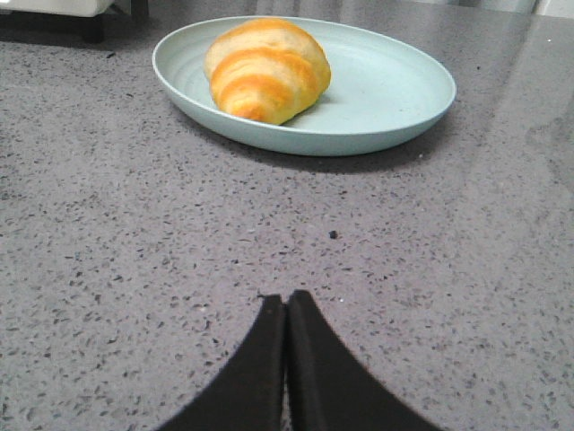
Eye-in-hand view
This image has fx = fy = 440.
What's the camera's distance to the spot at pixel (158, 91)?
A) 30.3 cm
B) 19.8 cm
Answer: A)
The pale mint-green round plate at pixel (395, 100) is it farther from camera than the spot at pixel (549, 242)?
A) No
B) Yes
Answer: B)
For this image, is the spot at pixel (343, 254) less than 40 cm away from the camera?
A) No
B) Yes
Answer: B)
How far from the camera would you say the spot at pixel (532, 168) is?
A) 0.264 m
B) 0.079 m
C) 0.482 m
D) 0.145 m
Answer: A)
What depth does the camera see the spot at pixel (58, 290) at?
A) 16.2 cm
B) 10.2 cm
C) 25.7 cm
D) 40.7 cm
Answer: A)
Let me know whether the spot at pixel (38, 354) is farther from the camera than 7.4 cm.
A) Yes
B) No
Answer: A)
